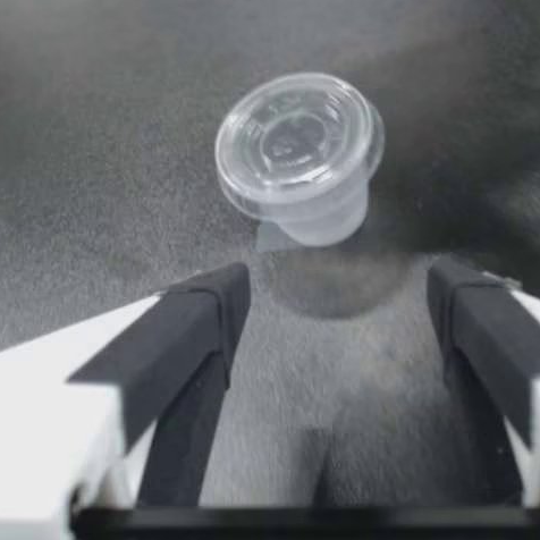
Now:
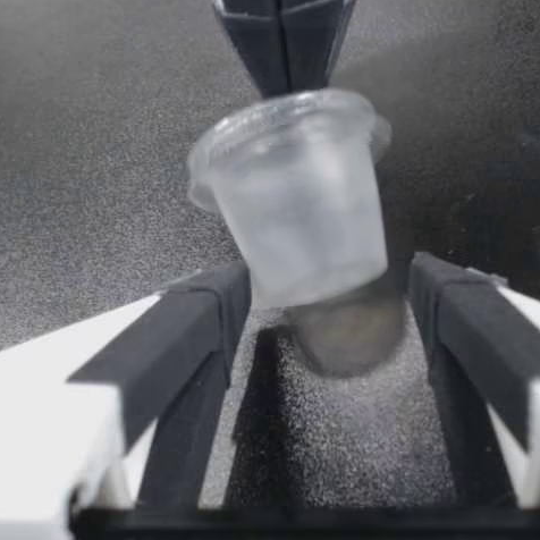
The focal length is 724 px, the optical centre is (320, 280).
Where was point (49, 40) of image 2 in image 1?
[89, 42]
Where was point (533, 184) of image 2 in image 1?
[484, 153]
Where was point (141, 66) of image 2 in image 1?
[169, 63]
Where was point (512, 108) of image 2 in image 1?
[470, 96]
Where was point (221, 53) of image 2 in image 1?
[236, 53]
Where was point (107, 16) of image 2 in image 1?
[139, 23]
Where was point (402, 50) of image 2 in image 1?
[384, 51]
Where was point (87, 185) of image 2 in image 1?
[126, 158]
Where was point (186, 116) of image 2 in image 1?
[207, 103]
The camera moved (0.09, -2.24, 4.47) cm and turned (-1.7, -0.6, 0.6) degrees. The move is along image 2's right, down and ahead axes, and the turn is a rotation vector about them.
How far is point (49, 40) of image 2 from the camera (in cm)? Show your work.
Match in image 1: (89, 42)
Lens distortion: small
Corrected for the turn = (89, 42) rotated by (1.7, 0.6, -0.6) degrees = (92, 21)
Parallax in x = 92 − 49 = 43 px
Pixels from centre = 92 − 320 = -228 px
Depth = (focal length × move right − pixels from centre × move ahead) / parallax = (724 × 0.09 − (-228) × 4.47) / 43 = (65.16 − (-1019.16)) / 43 = 1084.32 / 43 = 25.2 cm
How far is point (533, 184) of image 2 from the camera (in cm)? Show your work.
Match in image 1: (484, 153)
Lens distortion: small
Corrected for the turn = (484, 153) rotated by (1.7, 0.6, -0.6) degrees = (491, 129)
Parallax in y = 129 − 184 = -55 px
Pixels from centre = 129 − 280 = -151 px
Depth = (focal length × move down − pixels from centre × move ahead) / parallax = (724 × (-2.24) − (-151) × 4.47) / (-55) = (-1621.76 − (-674.97)) / (-55) = -946.79 / (-55) = 17.2 cm
